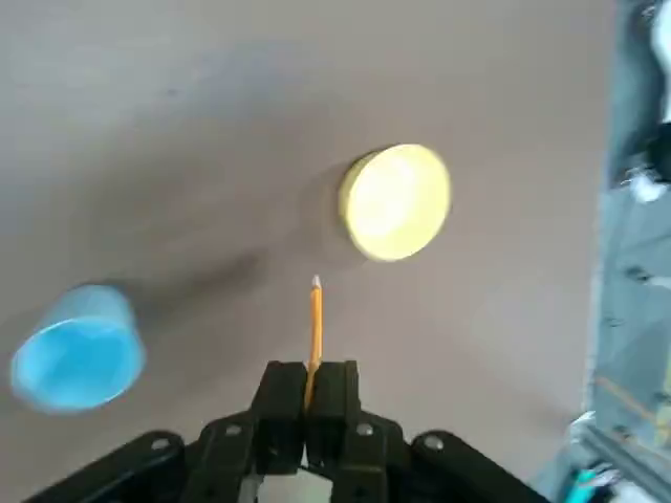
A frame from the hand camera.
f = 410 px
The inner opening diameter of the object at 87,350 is 7.0cm.
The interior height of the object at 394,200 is 3.9cm.
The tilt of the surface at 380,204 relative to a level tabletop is 2°.
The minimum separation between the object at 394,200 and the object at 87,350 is 20.4cm.
